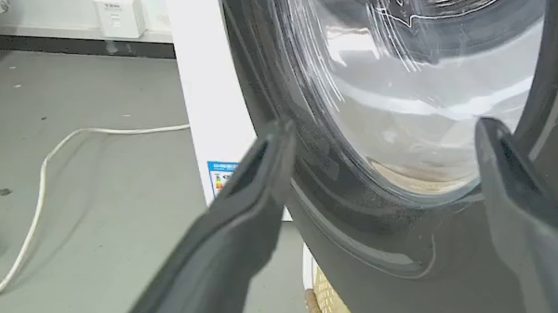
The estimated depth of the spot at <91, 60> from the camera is 1266 mm.
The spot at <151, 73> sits 1190 mm from the camera.
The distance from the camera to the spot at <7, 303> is 717 mm.
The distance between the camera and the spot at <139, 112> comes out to 1058 mm.
